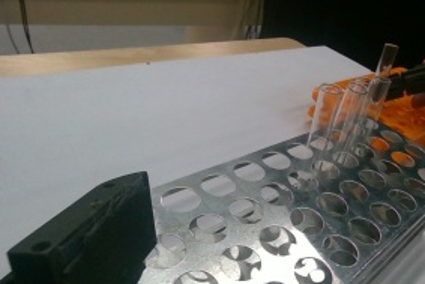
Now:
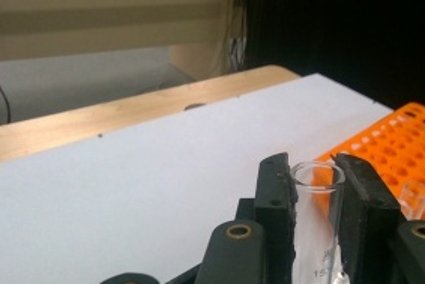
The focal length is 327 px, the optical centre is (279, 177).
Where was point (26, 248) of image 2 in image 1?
[102, 117]
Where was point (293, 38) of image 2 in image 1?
[305, 26]
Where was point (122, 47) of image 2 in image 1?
[144, 22]
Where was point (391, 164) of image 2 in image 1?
hidden
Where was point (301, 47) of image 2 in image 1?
[312, 35]
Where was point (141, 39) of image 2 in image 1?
[162, 17]
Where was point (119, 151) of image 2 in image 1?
[162, 73]
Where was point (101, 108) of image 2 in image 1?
[143, 49]
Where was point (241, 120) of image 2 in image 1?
[257, 67]
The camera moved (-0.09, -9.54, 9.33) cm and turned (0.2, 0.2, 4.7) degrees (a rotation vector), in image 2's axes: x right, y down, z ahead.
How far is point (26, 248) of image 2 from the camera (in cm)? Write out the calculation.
Match in image 1: (102, 117)
Lens distortion: small
With the camera's turn undone = (102, 117) rotated by (-0.2, -0.2, -4.7) degrees = (96, 133)
Disparity in y = 133 - 248 = -115 px
Pixels from centre = 133 - 177 = -44 px
Depth = (focal length * move down - pixels from centre * move ahead) / disparity = (327 * (-9.54) - (-44) * 9.33) / (-115) = (-3119.58 - (-410.52)) / (-115) = -2709.06 / (-115) = 23.6 cm
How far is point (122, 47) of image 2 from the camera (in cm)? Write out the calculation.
Match in image 1: (144, 22)
Lens distortion: small
With the camera's turn undone = (144, 22) rotated by (-0.2, -0.2, -4.7) degrees = (131, 35)
Disparity in y = 35 - 47 = -12 px
Pixels from centre = 35 - 177 = -142 px
Depth = (focal length * move down - pixels from centre * move ahead) / disparity = (327 * (-9.54) - (-142) * 9.33) / (-12) = (-3119.58 - (-1324.86)) / (-12) = -1794.72 / (-12) = 149.6 cm
